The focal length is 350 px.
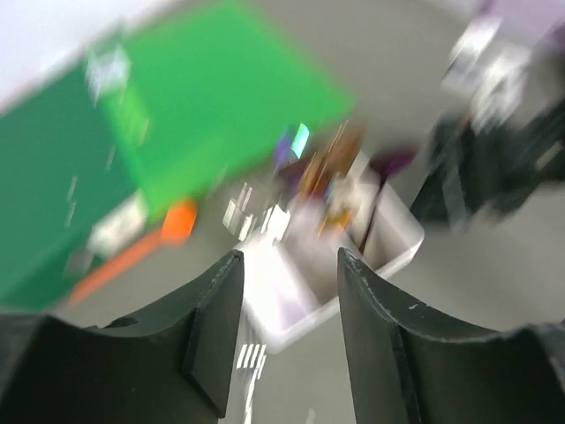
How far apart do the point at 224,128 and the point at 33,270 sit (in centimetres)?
24.8

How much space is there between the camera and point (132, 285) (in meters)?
0.414

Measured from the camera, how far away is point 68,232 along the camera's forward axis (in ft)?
1.194

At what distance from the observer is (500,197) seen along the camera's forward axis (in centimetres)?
30.2

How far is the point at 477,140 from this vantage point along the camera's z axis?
296 mm

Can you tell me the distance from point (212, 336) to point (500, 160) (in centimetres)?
29.3

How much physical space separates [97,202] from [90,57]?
0.254m

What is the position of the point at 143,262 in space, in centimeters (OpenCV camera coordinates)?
(-17.7, 6.2, 42.2)

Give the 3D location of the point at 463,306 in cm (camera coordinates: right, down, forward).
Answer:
(20.0, 10.6, 38.9)

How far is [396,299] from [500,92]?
1.036 feet

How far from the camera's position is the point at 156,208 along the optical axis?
0.335 m

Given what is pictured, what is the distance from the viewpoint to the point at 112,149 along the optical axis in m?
0.409

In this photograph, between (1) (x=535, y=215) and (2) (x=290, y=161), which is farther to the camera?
(1) (x=535, y=215)

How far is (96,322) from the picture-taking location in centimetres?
40.1

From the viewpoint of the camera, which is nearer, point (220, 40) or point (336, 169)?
point (336, 169)

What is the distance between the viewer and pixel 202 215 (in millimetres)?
440

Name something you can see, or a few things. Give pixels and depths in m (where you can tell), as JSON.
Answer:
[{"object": "bin", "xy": [305, 291]}, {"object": "orange utensil", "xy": [132, 254], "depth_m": 0.425}, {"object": "silver fork", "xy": [250, 355], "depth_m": 0.381}]

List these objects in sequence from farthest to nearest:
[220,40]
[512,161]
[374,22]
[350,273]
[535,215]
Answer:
[374,22], [220,40], [535,215], [512,161], [350,273]
